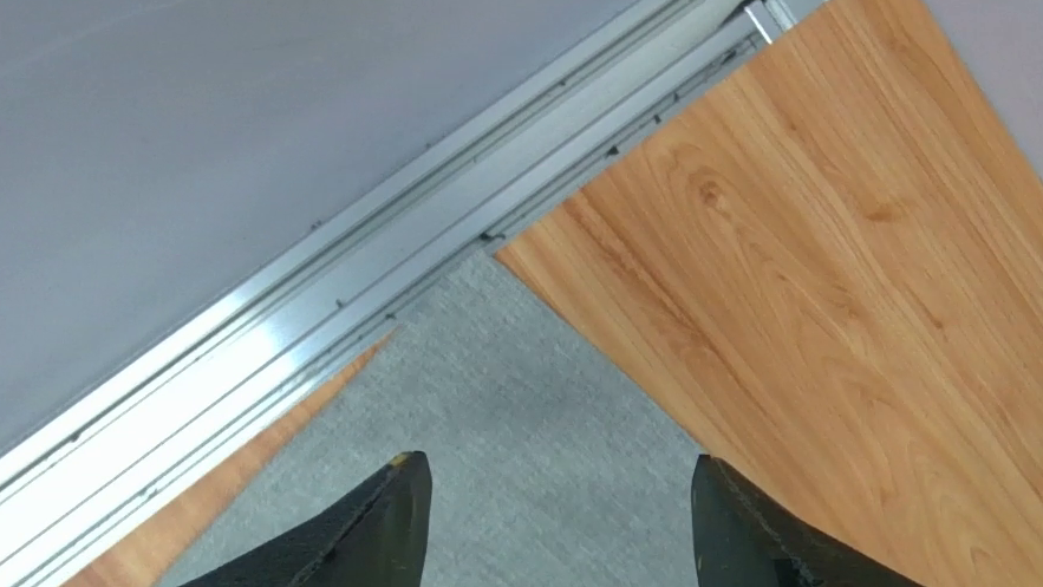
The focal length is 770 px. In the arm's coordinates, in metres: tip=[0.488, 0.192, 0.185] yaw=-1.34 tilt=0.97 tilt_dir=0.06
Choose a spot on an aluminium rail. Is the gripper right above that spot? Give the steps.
Aluminium rail: at (332, 300)
Spot straight below the gripper: (463, 454)
Error right in the picture ≈ -0.053 m
Error up in the picture ≈ 0.061 m
Picture right, in the arm's axes = (cos(yaw), sin(yaw)) = (cos(-1.34), sin(-1.34)) = (0.229, -0.973)
Picture up, in the arm's axes = (-sin(yaw), cos(yaw)) = (0.973, 0.229)
Move = error right × picture right + error up × picture up = -0.053 × (0.229, -0.973) + 0.061 × (0.973, 0.229) = (0.047, 0.066) m
Target = tip + move = (0.488, 0.192) + (0.047, 0.066) = (0.535, 0.258) m
Distance to move = √(0.047² + 0.066²) = 0.081 m
Lined up (within 0.02 m)? 0.081 ≥ 0.02, so no
